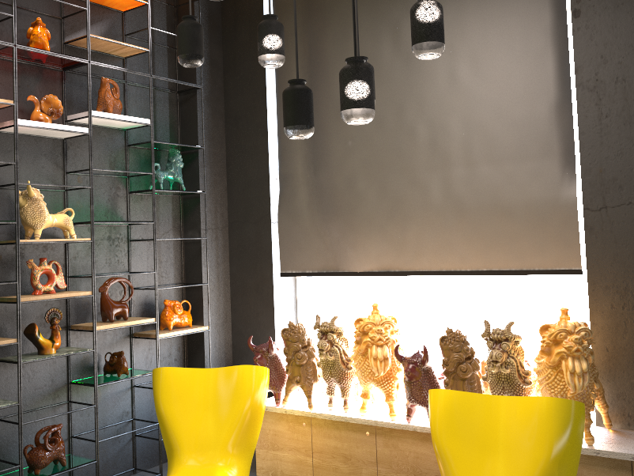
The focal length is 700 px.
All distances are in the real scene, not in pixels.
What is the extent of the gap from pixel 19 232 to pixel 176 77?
1913mm

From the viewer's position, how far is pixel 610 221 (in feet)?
11.9

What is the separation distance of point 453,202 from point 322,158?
3.43 ft

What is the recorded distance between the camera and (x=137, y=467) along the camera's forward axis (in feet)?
16.3

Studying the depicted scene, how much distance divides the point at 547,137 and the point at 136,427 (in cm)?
334

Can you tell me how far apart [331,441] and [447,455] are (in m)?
1.37

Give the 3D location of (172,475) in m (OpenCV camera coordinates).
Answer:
(-0.73, 1.20, 3.63)

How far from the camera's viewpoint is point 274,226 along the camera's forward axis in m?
5.27

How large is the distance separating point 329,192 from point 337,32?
1.12 metres

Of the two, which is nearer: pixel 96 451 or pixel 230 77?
pixel 96 451

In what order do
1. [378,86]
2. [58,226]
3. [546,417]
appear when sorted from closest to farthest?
[546,417]
[58,226]
[378,86]

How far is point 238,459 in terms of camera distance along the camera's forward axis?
3.77 m

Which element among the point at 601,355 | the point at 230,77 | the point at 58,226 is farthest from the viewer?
the point at 230,77

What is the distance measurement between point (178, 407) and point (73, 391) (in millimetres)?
1083

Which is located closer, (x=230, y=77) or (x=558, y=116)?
(x=558, y=116)

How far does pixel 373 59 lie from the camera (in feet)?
15.4

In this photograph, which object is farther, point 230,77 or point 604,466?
point 230,77

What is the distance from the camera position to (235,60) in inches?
214

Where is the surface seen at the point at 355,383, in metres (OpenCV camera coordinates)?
(0.24, 0.91, 4.44)

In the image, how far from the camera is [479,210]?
427 centimetres

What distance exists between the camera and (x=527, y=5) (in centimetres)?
407

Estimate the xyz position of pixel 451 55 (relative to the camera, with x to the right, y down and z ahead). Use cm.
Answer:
(85, -115, 436)

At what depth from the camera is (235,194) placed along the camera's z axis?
5445 millimetres
